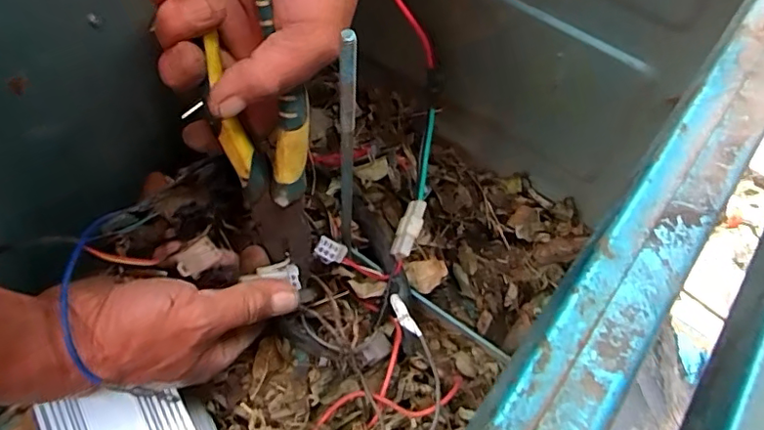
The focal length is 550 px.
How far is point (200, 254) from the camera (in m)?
0.29
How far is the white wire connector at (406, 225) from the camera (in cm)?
39.8
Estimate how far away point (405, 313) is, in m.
0.35
